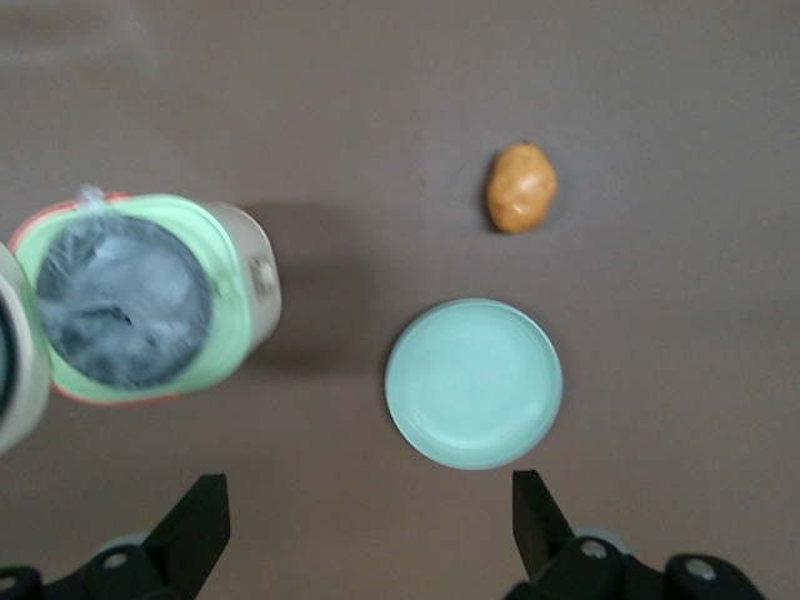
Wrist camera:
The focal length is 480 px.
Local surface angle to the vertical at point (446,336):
82°
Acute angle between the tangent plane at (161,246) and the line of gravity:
84°
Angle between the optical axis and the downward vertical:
9°
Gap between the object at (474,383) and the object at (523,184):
7.8 cm
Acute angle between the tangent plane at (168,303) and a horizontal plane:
11°
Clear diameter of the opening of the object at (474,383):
18.7 cm
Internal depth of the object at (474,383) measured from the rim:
1.3 cm
